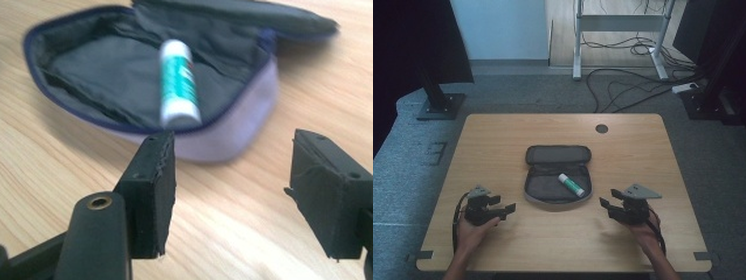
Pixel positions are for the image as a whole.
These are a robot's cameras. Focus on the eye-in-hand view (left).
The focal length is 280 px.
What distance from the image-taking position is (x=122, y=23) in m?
0.31

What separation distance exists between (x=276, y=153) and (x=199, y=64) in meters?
0.11

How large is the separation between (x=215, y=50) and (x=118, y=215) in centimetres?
22.0

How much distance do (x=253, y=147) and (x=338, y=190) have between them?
0.12 m

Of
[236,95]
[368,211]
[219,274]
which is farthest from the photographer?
[236,95]

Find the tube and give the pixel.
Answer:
[178, 85]

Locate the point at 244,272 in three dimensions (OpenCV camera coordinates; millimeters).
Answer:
(29, 68, 143)

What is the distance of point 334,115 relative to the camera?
0.20 meters

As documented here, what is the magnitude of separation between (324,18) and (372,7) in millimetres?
129

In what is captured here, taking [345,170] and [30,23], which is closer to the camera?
[345,170]

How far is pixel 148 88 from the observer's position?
0.791 ft

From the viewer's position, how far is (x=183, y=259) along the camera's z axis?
15.2 cm

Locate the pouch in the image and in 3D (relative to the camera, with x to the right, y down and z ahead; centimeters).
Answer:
[238, 124], at (3.3, -0.9, 17.5)

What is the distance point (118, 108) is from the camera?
22.6 centimetres

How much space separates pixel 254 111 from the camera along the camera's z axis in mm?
188

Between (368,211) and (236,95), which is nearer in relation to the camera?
(368,211)

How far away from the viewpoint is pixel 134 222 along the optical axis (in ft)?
0.24

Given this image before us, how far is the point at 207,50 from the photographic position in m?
0.26

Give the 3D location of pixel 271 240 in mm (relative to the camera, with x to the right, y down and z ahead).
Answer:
(46, 54, 151)
